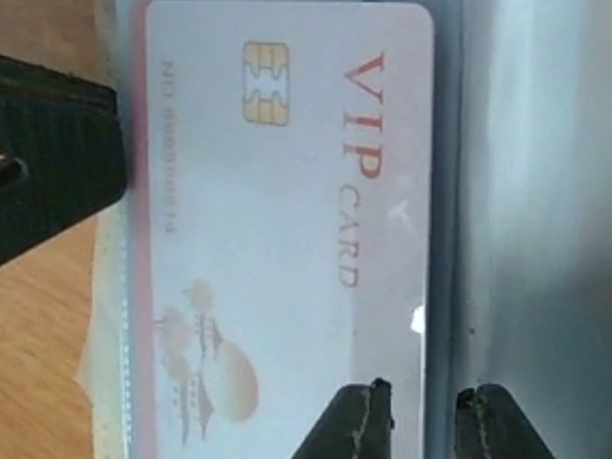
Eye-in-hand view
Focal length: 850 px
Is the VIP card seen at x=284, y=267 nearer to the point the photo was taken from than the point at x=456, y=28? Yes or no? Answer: no
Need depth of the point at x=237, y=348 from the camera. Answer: 5.2 inches
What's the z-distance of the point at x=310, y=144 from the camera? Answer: 4.4 inches
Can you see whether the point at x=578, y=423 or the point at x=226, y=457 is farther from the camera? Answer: the point at x=226, y=457
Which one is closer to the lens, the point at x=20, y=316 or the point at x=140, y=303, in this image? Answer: the point at x=140, y=303
